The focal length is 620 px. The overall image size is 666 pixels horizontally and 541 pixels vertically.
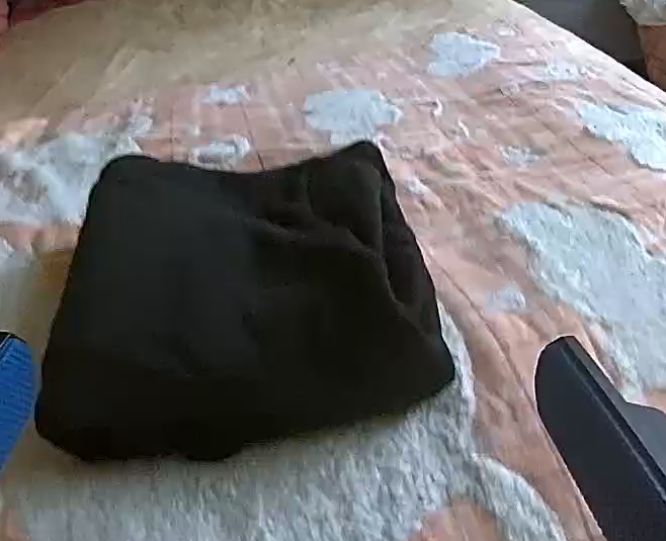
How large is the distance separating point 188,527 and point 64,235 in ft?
1.032

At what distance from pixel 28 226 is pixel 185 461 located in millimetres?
322

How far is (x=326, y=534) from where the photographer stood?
246mm

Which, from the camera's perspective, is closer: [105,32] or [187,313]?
[187,313]

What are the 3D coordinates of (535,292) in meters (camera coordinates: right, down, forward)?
(0.113, 0.015, 0.336)

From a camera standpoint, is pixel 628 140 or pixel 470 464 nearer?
pixel 470 464

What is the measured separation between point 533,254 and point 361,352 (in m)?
0.153

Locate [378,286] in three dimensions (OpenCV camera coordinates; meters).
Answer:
(0.019, 0.007, 0.267)

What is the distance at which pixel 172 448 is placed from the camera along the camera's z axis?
0.920ft

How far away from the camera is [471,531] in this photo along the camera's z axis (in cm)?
23.6

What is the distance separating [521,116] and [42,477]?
466 millimetres

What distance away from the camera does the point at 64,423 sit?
258 millimetres

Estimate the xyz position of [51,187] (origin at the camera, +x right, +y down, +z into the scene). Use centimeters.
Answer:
(-27.3, -7.5, 55.5)

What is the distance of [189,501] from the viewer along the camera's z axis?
0.265 meters

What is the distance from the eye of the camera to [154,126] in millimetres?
647

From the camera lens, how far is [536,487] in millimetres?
243

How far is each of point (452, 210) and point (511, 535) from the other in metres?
0.248

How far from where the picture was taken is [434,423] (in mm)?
281

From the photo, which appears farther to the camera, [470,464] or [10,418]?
[470,464]

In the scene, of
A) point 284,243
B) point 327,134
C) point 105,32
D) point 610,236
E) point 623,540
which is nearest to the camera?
point 623,540

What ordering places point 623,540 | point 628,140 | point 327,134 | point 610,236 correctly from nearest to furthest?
1. point 623,540
2. point 610,236
3. point 628,140
4. point 327,134

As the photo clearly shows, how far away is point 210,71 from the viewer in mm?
805

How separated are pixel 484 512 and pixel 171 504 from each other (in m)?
0.136
